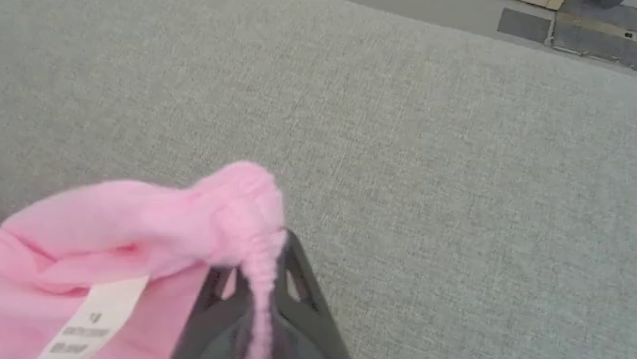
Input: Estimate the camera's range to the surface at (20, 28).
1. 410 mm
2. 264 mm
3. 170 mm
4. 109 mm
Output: 2
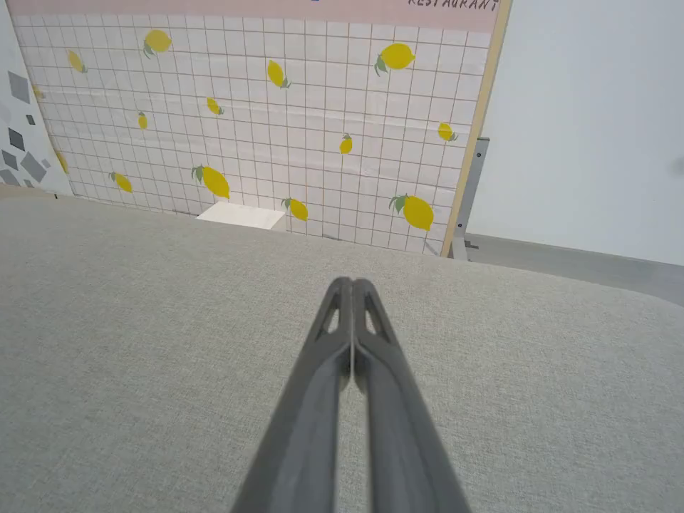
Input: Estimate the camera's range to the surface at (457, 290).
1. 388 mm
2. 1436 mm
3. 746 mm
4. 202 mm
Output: 1
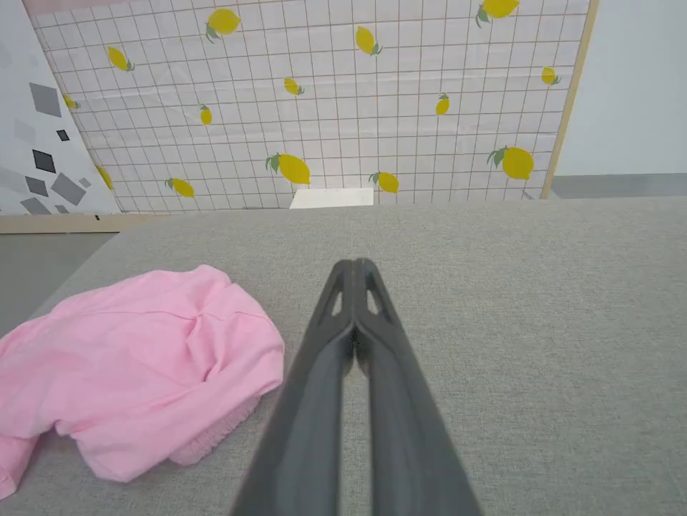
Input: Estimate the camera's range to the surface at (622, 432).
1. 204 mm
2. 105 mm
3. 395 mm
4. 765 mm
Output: 1
